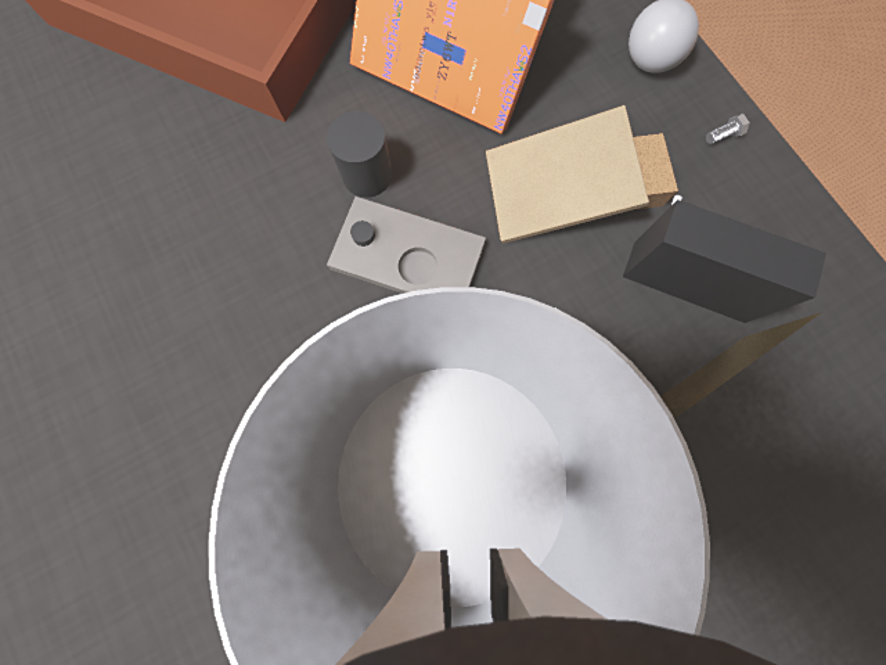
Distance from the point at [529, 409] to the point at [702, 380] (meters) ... 0.096 metres
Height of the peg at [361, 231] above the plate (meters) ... 0.007 metres
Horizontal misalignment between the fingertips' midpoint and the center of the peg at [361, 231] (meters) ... 0.163 metres
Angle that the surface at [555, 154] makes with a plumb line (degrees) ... 70 degrees
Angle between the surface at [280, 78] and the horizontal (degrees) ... 90 degrees
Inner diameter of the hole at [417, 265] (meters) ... 0.025 metres
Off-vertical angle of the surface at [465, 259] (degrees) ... 90 degrees
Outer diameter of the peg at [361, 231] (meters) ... 0.015 metres
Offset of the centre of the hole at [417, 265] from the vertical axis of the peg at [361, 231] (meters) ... 0.041 metres
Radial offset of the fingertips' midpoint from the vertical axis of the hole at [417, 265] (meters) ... 0.134 metres
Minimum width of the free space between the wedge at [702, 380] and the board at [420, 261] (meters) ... 0.125 metres
